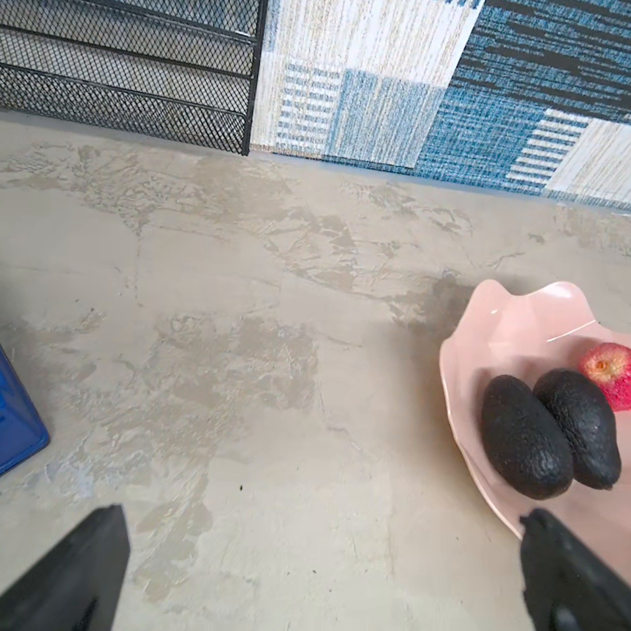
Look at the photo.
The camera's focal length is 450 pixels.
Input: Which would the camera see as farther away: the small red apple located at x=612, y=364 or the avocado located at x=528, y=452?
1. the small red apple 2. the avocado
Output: 1
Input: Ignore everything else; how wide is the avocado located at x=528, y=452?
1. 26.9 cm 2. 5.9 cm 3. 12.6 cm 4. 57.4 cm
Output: 2
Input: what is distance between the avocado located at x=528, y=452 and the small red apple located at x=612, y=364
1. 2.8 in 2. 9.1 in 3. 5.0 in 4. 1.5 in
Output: 3
